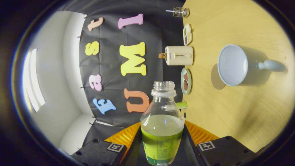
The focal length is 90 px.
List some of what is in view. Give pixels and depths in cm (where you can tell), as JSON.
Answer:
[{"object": "wire holder", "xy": [180, 12]}, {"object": "cream toaster", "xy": [178, 55], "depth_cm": 48.2}, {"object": "divided snack tray", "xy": [187, 34], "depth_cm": 46.9}, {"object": "clear bottle", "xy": [162, 127]}, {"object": "wooden table", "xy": [234, 121], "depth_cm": 14.9}, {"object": "pale blue cup", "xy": [233, 65]}]

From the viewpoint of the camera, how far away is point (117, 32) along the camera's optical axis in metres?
0.801

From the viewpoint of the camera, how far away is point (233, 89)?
0.179 meters

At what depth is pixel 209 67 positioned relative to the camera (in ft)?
1.027

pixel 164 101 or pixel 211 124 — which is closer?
pixel 164 101

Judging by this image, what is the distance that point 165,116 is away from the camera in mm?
98

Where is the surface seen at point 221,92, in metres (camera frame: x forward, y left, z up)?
(0.245, -0.252, -0.038)

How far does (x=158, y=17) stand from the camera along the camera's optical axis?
674mm

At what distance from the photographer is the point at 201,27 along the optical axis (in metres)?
0.315

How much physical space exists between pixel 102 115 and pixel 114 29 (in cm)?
132.4

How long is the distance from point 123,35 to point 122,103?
85.9 cm

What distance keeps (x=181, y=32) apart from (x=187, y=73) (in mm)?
501

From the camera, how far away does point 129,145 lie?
7.1 cm

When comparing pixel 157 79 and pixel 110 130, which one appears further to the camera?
pixel 110 130

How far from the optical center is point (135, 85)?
937 mm

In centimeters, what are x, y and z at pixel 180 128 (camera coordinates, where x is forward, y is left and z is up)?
(9.5, -3.8, -6.4)

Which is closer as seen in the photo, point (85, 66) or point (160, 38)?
point (160, 38)

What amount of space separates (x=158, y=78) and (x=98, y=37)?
3.011ft
